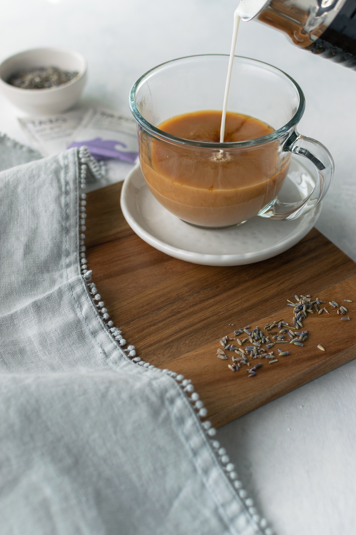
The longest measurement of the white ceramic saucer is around 12.6 cm.
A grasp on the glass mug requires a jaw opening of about 11.3 cm.
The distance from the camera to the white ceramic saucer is 45.1 cm.
